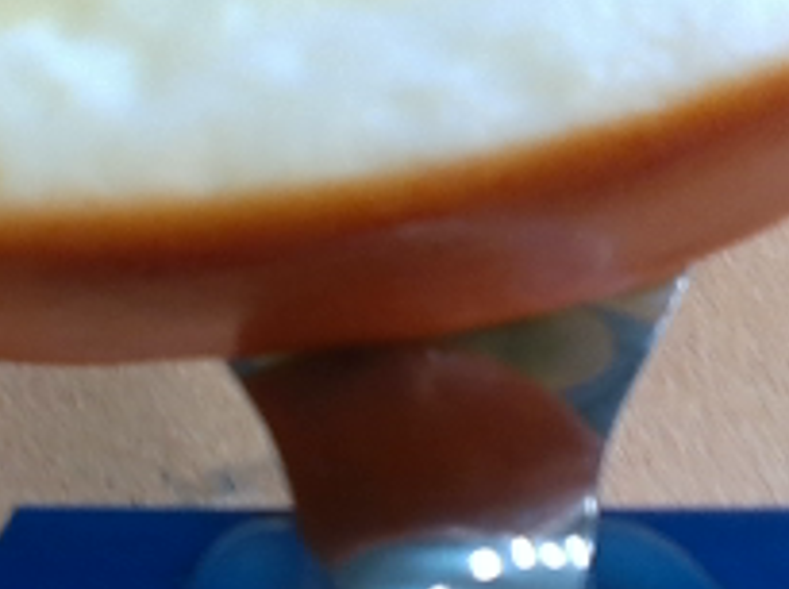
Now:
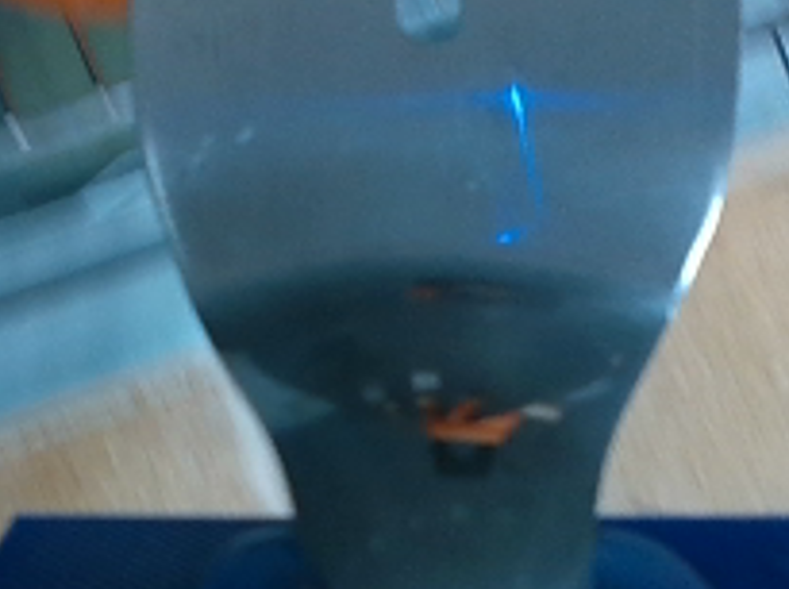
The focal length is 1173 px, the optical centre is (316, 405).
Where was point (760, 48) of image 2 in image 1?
out of view
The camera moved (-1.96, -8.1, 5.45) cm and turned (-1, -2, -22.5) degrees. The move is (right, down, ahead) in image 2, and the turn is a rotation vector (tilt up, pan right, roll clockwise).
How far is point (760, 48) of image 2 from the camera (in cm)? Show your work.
Match in image 1: out of view, so can't triangulate
Depth ~ 31.4 cm
